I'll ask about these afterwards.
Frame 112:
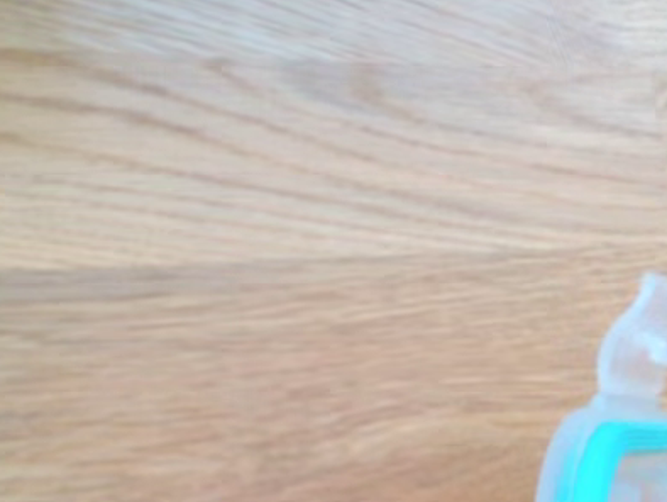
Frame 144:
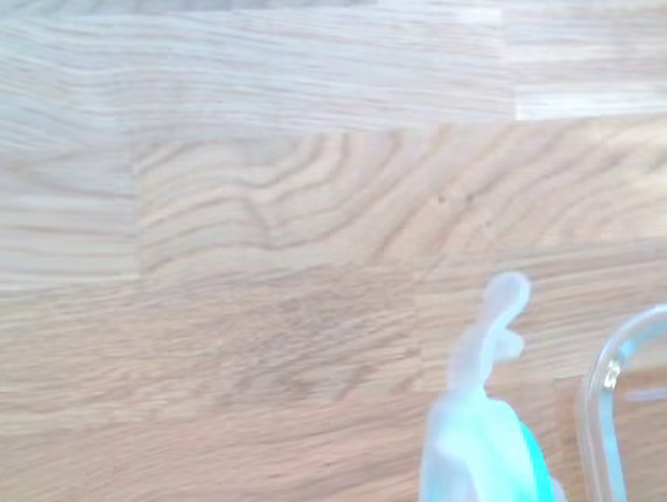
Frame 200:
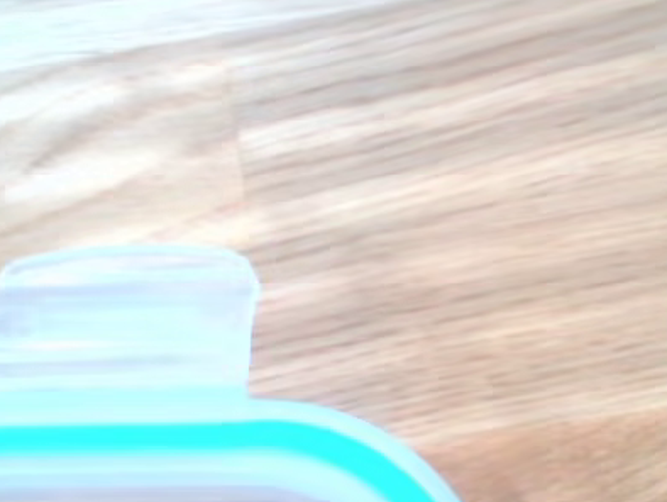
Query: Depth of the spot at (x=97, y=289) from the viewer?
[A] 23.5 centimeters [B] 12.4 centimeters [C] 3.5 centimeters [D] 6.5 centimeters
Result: A
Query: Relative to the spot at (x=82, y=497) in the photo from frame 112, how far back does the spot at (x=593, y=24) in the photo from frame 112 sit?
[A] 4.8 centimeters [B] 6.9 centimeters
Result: B
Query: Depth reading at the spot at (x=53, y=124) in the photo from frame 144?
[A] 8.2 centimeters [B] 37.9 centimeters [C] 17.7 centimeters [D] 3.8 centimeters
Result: B
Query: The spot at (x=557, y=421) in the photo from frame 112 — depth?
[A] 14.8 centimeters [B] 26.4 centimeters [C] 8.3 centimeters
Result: B
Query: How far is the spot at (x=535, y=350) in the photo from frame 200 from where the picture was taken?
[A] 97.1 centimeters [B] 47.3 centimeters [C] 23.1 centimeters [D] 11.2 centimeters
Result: C
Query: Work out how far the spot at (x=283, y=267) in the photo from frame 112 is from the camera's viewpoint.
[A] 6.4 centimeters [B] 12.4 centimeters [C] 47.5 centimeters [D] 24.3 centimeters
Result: D
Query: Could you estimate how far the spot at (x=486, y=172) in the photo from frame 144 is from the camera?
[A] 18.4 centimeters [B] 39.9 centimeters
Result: B
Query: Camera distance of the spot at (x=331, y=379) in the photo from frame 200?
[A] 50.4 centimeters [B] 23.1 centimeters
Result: B
